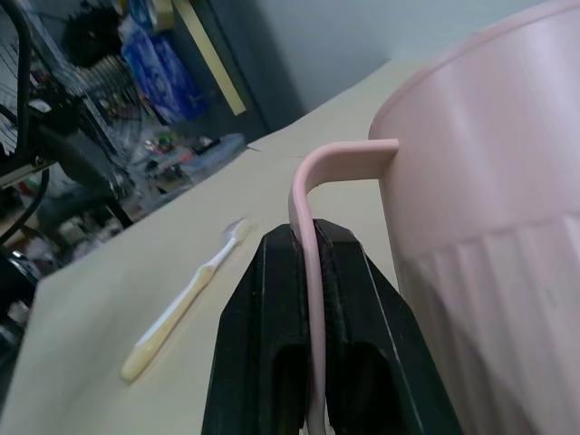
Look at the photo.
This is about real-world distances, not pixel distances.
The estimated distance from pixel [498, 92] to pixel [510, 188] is 22mm.
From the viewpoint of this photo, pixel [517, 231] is 69mm away.
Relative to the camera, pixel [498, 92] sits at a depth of 77mm.
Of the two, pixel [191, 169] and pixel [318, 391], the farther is pixel [191, 169].
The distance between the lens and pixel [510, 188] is 72mm.
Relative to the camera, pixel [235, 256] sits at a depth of 352mm.
